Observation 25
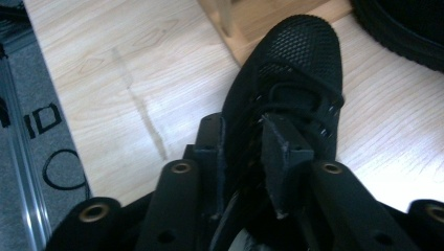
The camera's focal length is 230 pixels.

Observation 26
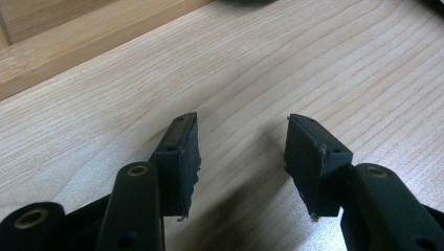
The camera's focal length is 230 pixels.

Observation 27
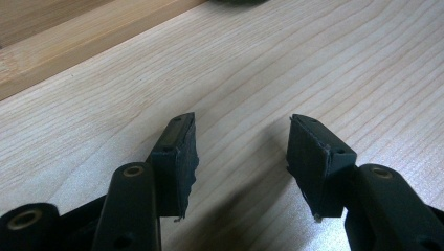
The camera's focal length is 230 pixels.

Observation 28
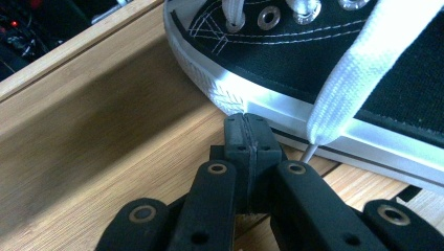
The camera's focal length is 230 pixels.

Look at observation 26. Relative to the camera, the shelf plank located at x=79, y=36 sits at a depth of 121 millimeters.
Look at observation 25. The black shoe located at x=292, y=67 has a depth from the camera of 170 millimeters.
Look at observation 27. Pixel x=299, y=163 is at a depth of 85 millimeters.
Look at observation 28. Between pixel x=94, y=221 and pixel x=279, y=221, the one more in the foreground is pixel x=279, y=221.
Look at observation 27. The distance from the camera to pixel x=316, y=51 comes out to 131 millimeters.
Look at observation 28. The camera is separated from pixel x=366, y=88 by 78 millimeters.
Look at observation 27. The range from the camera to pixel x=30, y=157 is 108 millimeters.
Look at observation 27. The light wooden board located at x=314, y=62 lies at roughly 129 millimeters from the camera.
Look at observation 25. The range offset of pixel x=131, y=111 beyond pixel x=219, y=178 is 162 millimeters.
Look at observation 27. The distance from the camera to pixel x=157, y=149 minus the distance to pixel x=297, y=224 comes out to -28 millimeters.
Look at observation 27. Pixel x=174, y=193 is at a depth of 73 millimeters.
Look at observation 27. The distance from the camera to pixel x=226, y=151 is 110 millimeters.
